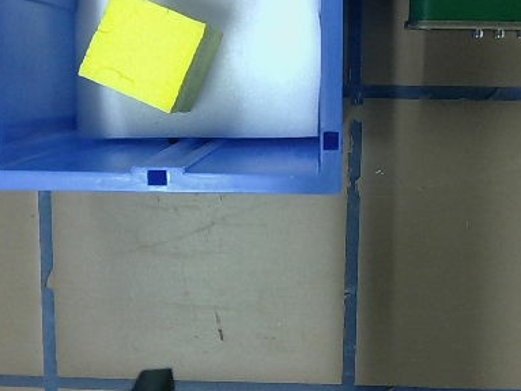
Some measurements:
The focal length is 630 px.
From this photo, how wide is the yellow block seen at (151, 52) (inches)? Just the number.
2.9
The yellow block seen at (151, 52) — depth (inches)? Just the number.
14.9
